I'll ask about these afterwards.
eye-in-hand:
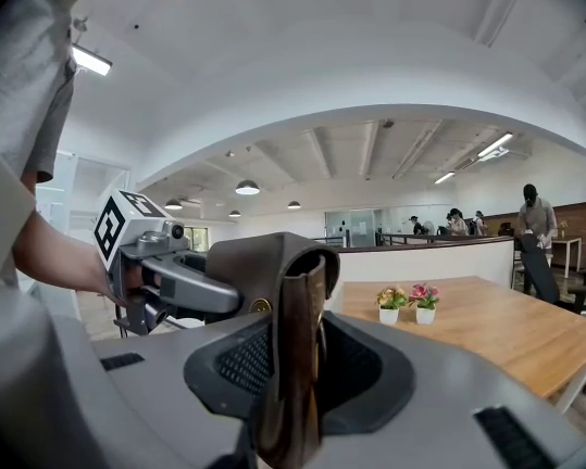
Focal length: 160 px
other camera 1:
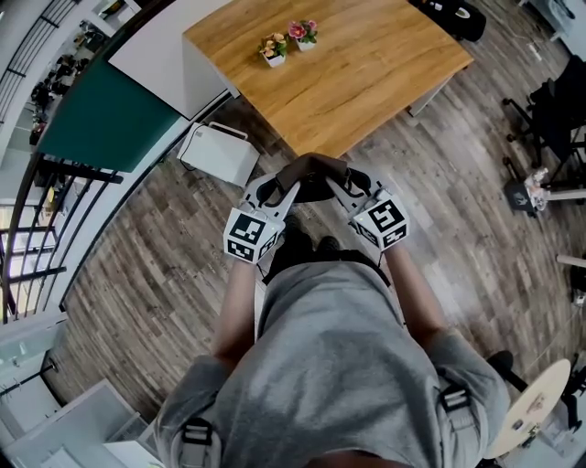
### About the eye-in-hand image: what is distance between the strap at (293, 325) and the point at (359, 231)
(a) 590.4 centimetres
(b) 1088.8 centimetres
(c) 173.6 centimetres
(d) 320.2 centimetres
(a)

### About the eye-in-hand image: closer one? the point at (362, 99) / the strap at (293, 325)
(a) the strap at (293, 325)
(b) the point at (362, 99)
(a)

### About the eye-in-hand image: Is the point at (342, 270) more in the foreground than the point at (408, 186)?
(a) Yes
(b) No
(a)

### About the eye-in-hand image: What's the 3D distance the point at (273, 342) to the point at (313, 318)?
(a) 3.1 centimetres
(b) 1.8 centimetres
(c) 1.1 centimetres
(a)

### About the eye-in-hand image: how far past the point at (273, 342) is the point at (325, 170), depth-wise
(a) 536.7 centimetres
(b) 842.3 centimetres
(a)

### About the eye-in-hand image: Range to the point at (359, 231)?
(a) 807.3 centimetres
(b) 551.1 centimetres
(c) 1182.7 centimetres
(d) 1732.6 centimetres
(b)

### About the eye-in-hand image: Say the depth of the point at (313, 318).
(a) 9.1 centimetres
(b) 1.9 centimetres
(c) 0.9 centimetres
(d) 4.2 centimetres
(a)

